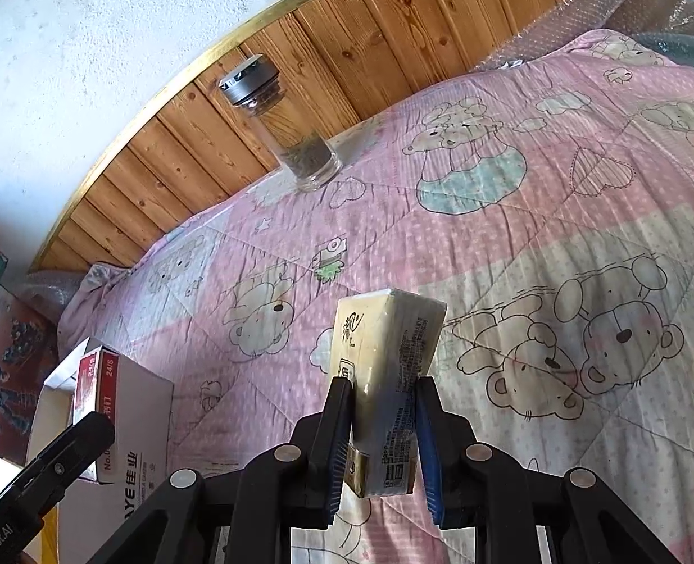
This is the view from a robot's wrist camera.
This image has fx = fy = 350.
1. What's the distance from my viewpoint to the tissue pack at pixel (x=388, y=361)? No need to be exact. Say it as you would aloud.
eleven centimetres
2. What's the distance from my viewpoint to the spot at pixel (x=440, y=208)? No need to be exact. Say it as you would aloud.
twenty-nine centimetres
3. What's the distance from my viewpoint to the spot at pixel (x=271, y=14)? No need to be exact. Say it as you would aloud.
thirty-six centimetres
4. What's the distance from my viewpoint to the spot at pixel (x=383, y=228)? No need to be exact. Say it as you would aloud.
thirty-two centimetres
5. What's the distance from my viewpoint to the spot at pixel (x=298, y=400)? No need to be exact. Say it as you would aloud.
twenty-six centimetres
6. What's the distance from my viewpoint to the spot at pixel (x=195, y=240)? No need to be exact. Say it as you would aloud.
fifty-six centimetres
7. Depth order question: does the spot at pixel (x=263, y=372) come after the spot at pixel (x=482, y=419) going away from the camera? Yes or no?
yes
